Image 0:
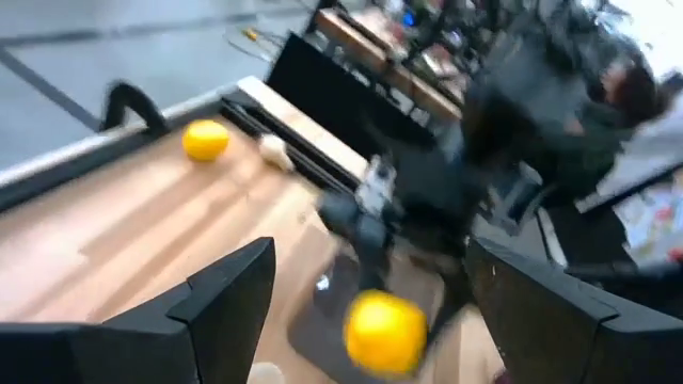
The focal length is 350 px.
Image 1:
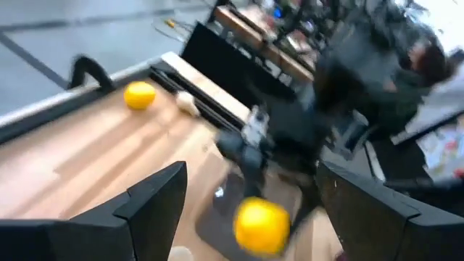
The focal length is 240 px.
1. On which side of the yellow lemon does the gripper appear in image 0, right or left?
right
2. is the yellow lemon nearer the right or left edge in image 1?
left
